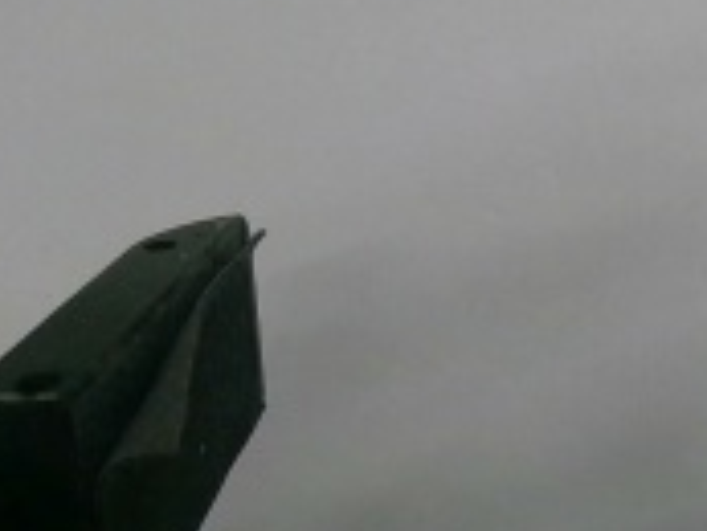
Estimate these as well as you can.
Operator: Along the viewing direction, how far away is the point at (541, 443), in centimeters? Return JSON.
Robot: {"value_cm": 12.3}
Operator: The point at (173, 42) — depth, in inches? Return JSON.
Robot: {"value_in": 6.5}
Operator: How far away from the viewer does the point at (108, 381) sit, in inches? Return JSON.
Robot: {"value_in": 2.9}
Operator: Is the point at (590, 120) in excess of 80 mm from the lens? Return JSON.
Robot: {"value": true}
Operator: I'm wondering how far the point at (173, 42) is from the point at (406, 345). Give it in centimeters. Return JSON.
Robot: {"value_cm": 7.3}
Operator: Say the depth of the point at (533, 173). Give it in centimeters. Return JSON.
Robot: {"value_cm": 14.4}
